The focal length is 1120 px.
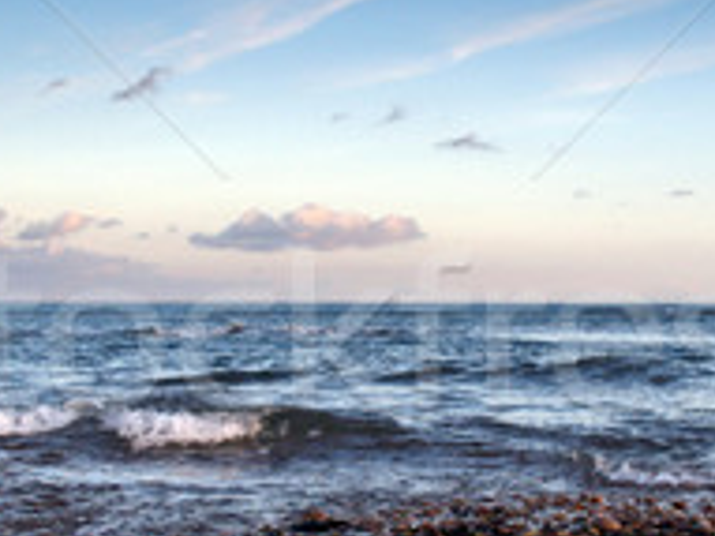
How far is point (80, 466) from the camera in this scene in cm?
1227

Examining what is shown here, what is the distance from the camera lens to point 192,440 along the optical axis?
14.4 m

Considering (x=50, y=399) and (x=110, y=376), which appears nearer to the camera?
(x=50, y=399)

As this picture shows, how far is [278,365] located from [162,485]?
18.5 meters

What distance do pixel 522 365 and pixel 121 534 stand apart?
19945mm

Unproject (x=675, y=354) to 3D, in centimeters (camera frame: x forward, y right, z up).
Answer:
(3186, 915, -252)

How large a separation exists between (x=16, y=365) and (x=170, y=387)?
8.67 metres

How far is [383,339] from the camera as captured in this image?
44.8 metres

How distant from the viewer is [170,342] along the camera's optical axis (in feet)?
139

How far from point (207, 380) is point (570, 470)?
13.9 metres

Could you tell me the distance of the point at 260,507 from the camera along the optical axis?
32.1ft

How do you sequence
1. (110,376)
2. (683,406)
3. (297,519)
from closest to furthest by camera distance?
(297,519)
(683,406)
(110,376)

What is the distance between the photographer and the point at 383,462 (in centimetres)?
1270

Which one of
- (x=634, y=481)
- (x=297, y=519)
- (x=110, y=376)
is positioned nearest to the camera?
(x=297, y=519)

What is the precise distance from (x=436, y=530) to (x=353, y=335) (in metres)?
42.2

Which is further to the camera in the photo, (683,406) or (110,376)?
(110,376)

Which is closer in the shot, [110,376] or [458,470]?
[458,470]

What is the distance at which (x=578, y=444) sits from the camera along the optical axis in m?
13.9

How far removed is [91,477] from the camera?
11457 mm

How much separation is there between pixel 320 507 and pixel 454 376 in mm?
14654

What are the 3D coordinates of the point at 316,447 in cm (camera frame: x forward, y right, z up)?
(1394, -51, -227)

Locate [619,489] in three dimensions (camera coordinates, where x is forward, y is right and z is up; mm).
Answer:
(10939, 2604, -2204)

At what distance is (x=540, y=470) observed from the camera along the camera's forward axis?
1211 centimetres
